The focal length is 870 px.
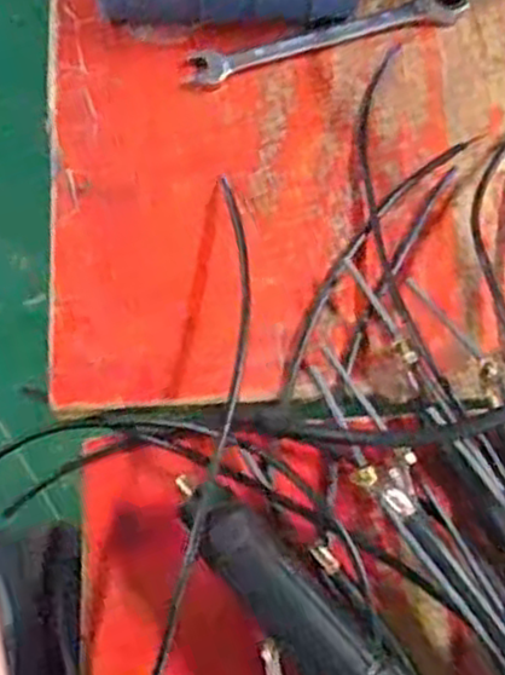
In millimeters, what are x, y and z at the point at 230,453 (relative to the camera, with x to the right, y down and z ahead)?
(-10, 49, 370)

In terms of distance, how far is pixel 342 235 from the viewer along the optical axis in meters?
0.416

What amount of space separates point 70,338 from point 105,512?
0.079 metres

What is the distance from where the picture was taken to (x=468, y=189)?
42.4cm

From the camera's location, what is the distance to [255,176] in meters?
0.427

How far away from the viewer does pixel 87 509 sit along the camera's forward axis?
0.373 m

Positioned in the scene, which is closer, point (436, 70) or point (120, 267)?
point (120, 267)

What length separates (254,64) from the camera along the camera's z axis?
1.465ft

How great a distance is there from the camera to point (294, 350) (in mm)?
391

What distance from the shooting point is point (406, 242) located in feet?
1.359

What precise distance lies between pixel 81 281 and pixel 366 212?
14.1cm

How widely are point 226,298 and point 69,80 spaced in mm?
144

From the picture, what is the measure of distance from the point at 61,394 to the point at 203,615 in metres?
0.112

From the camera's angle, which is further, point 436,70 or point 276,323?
point 436,70

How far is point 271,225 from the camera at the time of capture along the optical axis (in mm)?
417

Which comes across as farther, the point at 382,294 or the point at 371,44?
the point at 371,44

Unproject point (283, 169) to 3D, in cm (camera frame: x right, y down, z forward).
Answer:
(1.5, -8.3, 42.7)

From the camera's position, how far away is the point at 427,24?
0.459m

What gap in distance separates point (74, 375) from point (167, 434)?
50 millimetres

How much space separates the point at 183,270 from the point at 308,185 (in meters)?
0.076

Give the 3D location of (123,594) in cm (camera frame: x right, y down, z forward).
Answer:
(-5.4, 10.7, 36.3)
